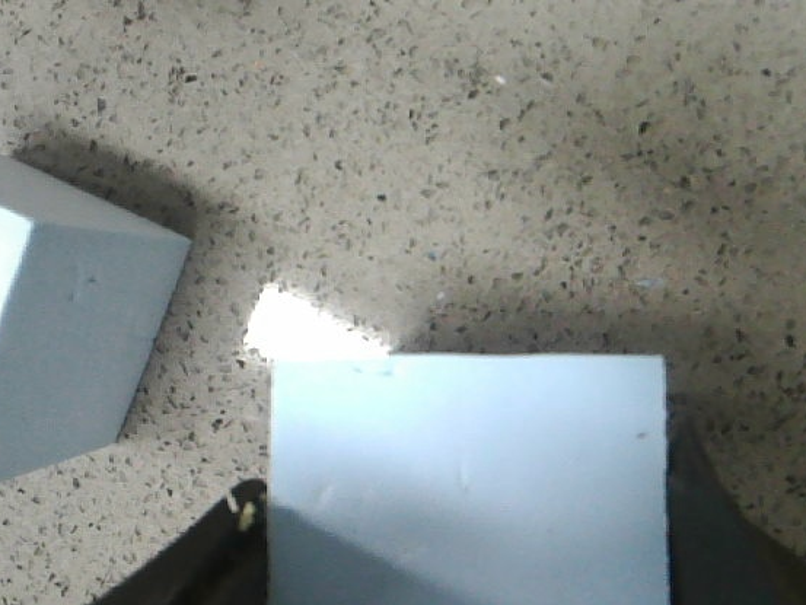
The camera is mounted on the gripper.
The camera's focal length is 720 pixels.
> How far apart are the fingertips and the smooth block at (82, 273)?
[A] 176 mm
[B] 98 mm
B
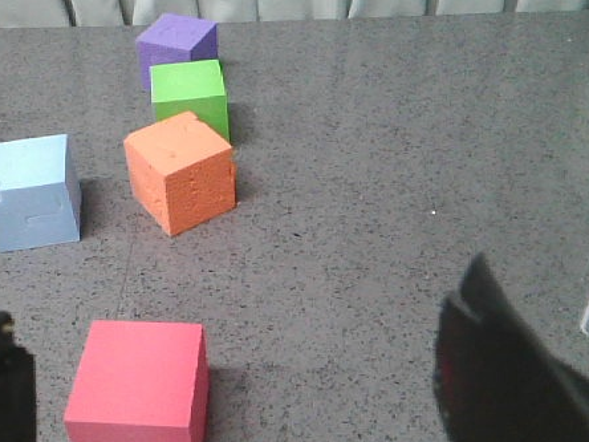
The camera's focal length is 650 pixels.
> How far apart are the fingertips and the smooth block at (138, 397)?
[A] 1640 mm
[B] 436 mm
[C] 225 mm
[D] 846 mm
C
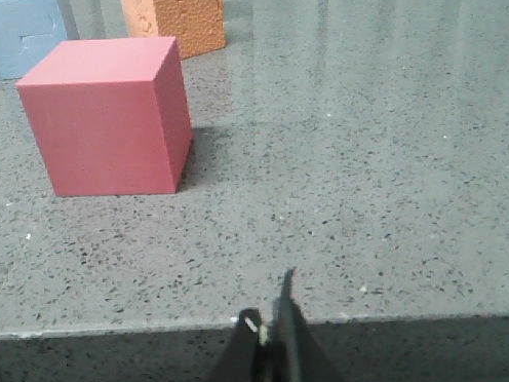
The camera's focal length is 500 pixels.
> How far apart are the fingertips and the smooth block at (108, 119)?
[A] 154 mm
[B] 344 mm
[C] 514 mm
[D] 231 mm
A
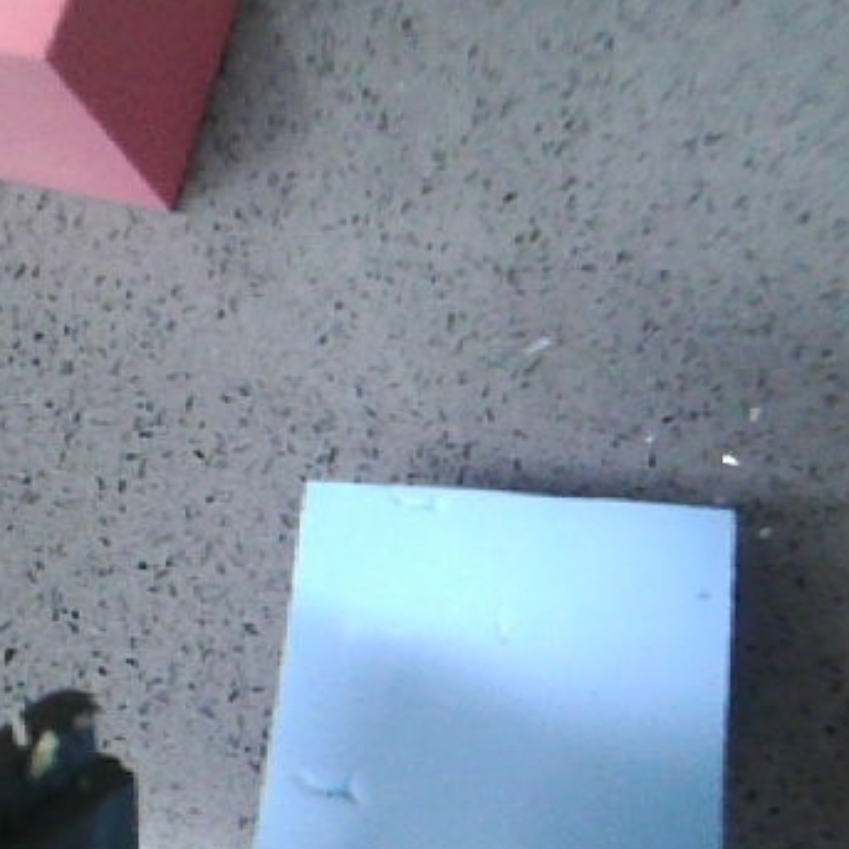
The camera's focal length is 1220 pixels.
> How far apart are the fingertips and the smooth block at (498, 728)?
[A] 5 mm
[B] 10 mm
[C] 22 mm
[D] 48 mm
D
